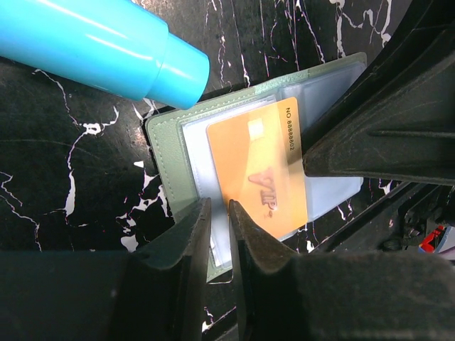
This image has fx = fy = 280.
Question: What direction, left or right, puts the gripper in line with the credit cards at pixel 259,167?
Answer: right

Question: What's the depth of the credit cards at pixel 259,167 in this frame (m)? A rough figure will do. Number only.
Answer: 0.15

